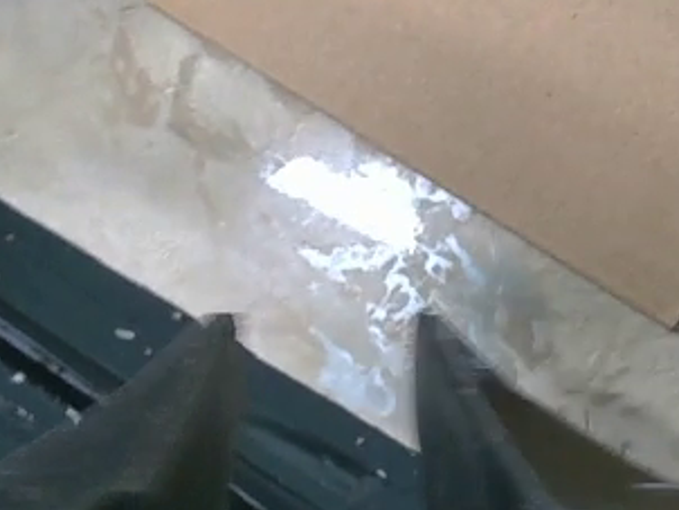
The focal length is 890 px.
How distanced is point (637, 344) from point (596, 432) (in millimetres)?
21

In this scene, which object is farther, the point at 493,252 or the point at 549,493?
the point at 493,252

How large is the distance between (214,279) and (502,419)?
13.7 centimetres

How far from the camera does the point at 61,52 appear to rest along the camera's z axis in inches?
9.20

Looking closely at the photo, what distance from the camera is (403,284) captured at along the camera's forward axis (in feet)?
0.670

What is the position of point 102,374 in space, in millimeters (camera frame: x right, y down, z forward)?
(-64, 32, 241)

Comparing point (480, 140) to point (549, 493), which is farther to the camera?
point (480, 140)

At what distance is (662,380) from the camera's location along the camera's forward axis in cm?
18.5

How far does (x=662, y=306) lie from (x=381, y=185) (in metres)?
0.089

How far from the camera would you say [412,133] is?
5.44 inches

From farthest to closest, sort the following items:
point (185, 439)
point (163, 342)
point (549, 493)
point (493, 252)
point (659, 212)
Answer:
point (163, 342), point (493, 252), point (659, 212), point (185, 439), point (549, 493)

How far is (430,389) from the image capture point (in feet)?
0.439

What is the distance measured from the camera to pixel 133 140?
0.228 metres

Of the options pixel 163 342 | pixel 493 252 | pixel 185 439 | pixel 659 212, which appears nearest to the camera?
pixel 185 439

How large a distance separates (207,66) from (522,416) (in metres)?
0.146

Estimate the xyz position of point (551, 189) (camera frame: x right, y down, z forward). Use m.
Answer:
(0.031, -0.010, 0.131)

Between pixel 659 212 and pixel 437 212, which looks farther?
pixel 437 212

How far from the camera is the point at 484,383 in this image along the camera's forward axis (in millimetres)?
109

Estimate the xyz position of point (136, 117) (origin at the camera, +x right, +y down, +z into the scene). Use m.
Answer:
(-0.053, -0.035, 0.227)

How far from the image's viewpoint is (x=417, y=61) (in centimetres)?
13.6

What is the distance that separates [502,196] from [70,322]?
14.8 cm

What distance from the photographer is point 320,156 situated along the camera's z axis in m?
0.209

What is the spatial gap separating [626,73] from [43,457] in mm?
91
